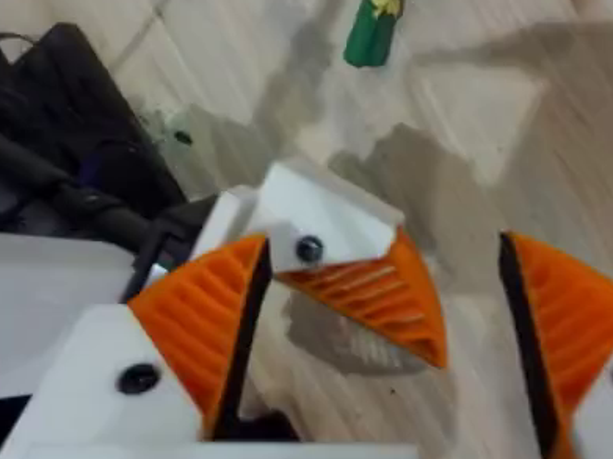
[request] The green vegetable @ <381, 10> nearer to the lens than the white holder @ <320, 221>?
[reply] no
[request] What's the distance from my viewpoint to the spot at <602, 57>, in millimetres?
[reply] 306 mm
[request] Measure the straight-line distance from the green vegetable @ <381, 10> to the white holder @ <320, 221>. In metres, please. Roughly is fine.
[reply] 0.17 m
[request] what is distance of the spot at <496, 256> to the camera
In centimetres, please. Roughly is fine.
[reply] 36 cm
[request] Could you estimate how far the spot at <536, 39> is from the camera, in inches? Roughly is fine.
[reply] 13 in
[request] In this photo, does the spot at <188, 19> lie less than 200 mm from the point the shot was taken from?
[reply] no
